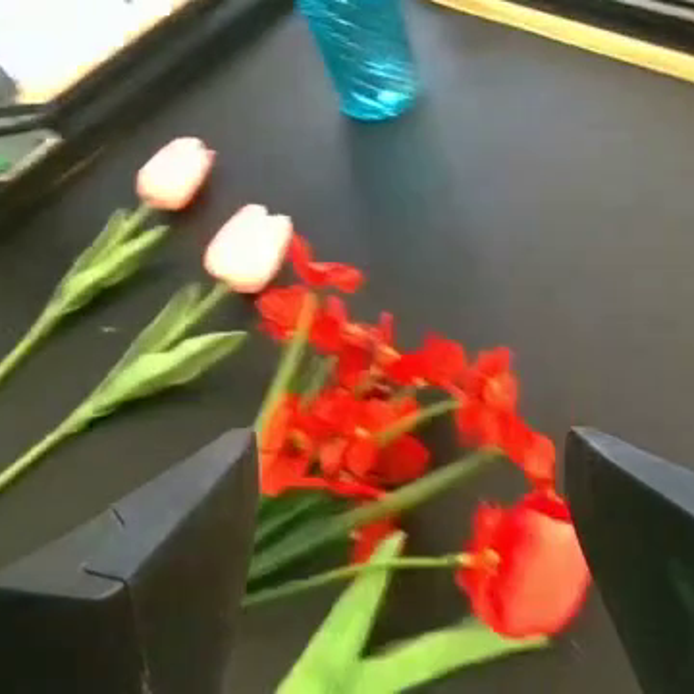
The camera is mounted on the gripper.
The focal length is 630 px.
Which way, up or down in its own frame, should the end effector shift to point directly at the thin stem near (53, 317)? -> down
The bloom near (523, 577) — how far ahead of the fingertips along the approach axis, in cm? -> 5.7 cm
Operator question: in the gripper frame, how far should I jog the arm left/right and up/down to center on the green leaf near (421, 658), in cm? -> 0.7 cm to the right, 11.2 cm down
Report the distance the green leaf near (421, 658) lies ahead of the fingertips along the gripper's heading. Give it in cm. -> 6.0 cm
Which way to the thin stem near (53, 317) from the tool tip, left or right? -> left
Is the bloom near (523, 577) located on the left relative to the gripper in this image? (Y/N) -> N
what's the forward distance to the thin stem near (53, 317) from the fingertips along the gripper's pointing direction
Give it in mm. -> 248 mm
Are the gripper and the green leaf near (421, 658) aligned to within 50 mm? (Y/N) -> N
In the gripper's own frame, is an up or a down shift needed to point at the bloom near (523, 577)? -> down
